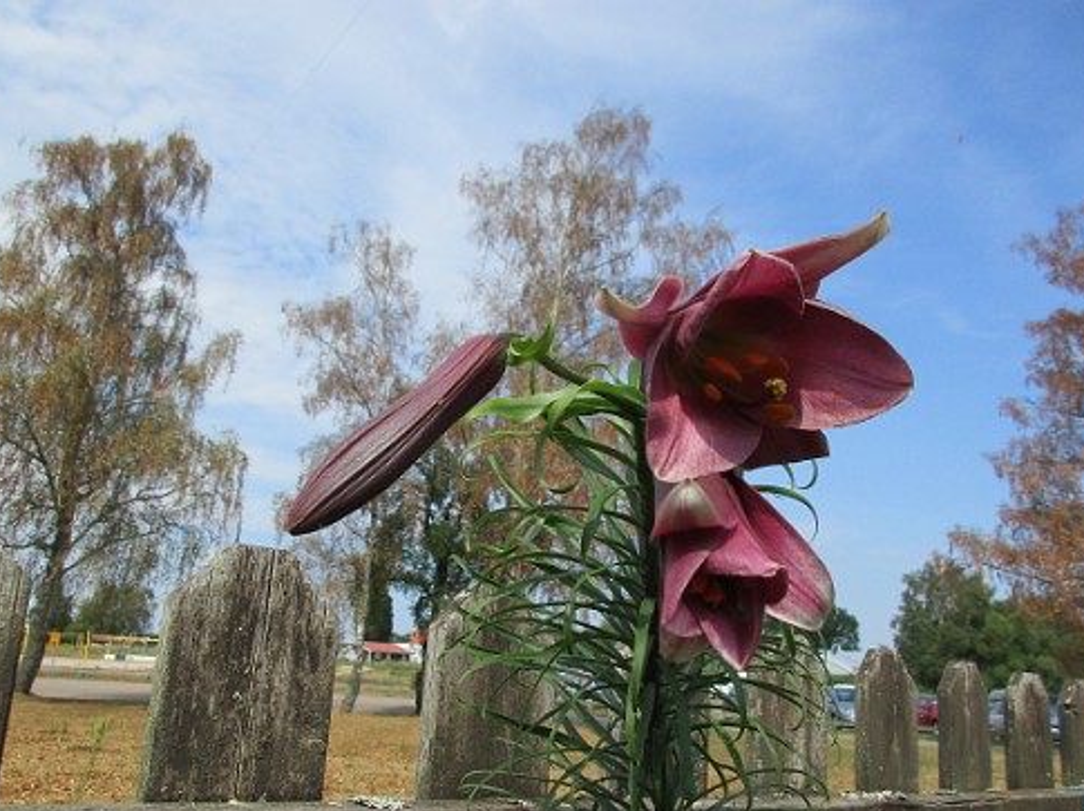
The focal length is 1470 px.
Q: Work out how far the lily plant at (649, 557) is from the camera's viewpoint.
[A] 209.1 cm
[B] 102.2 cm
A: [B] 102.2 cm
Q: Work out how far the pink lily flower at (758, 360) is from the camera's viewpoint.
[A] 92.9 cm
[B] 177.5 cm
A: [A] 92.9 cm
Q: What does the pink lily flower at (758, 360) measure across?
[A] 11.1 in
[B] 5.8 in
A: [B] 5.8 in
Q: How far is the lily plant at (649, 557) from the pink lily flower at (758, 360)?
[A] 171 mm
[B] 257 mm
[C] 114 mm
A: [A] 171 mm
